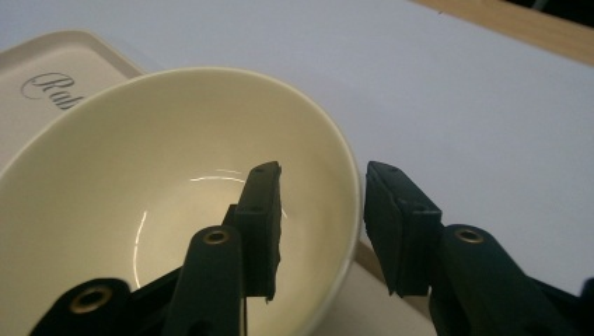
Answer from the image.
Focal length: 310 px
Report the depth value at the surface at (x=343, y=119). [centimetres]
Approx. 20.3 cm.
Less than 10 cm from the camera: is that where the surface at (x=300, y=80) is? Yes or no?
No.
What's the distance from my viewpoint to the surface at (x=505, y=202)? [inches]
Approx. 6.5 in.
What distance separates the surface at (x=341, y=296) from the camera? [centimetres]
Approx. 13.8 cm.
